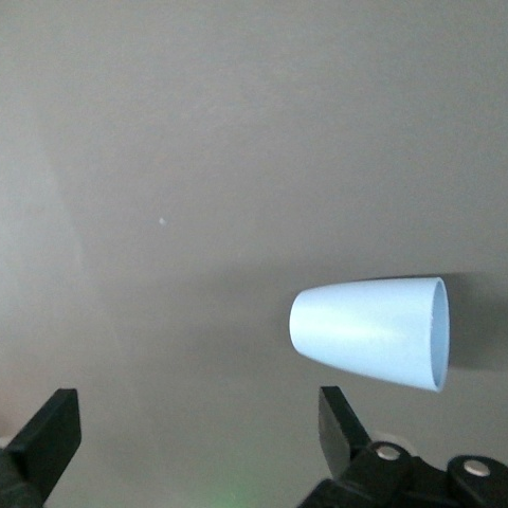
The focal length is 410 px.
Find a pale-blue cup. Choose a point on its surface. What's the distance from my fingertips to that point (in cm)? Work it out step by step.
Where the fingertips would meet: at (200, 413), depth ≈ 16.4 cm
Pale-blue cup: at (375, 328), depth ≈ 27.7 cm
Forward = object depth - fingertip depth = 27.7 - 16.4 = 11.3 cm
Right of the fingertips ≈ 11.1 cm
Down from the fingertips ≈ -1.5 cm
Straight-line distance = sqrt(forward^2 + right^2 + down^2) = sqrt(11.3^2 + 11.1^2 + (-1.5)^2) = 15.9 cm
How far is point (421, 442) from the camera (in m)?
0.355
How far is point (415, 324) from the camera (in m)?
0.259
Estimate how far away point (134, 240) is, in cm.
45.0
